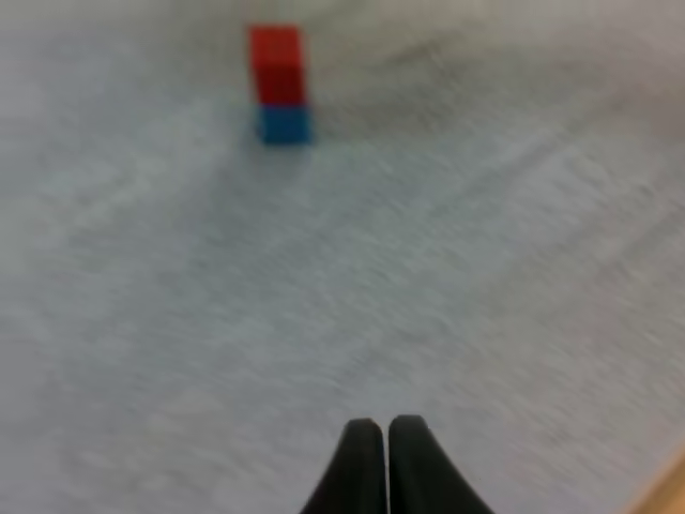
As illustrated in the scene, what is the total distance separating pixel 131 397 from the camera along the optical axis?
41.9 cm

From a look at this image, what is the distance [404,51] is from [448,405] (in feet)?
1.104

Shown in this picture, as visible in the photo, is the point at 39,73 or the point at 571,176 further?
the point at 39,73

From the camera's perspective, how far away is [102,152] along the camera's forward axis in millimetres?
526

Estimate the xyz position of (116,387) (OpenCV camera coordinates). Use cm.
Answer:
(-15.4, 7.6, 42.3)

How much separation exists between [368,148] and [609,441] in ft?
0.927

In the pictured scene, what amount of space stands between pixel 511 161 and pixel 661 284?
0.148 meters

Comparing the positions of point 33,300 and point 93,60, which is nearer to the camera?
point 33,300

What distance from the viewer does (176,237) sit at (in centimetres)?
48.4

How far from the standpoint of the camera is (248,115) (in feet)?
1.807

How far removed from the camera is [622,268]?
1.562 ft

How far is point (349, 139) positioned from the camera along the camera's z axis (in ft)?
1.766

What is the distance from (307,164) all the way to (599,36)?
312 mm

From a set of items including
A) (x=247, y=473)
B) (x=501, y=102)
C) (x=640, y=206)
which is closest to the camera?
(x=247, y=473)

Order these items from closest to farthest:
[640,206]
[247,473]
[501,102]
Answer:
[247,473], [640,206], [501,102]

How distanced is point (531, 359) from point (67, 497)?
0.300 meters

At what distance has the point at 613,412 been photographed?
41.6 cm

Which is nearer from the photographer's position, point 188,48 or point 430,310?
point 430,310

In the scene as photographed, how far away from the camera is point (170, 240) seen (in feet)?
1.584

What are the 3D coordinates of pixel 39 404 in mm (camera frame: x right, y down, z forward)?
(-201, 86, 417)

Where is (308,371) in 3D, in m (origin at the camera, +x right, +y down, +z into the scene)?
(-0.031, 0.067, 0.429)

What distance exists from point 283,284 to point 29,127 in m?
0.261

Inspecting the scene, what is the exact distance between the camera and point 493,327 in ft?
1.469
